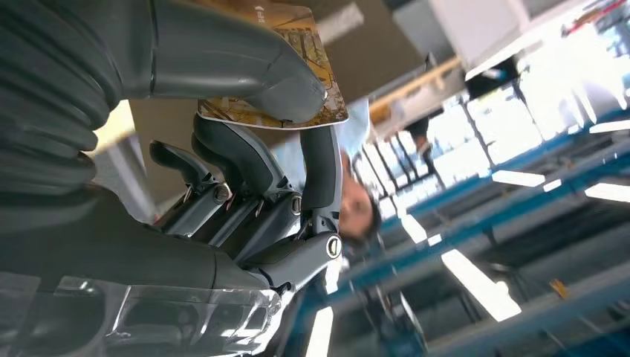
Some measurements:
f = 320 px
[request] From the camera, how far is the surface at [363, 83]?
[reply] 34 cm.
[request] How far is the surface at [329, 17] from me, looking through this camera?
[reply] 37 cm.
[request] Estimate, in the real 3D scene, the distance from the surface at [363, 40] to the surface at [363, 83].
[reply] 5 cm.
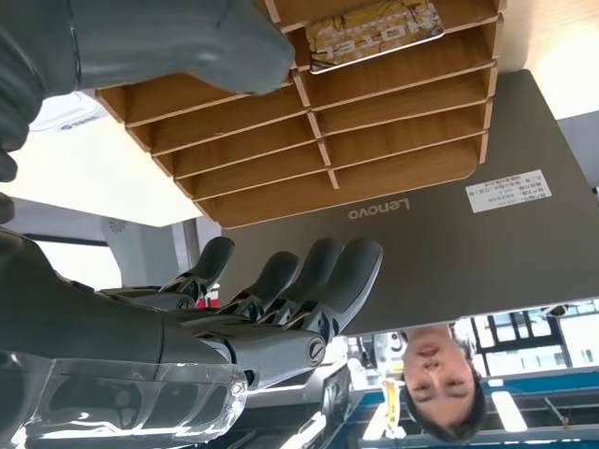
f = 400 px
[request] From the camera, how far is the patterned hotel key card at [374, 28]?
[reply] 16 cm.
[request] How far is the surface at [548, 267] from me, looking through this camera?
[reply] 31 cm.
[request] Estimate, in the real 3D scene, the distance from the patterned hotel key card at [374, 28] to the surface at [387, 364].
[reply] 186 cm.
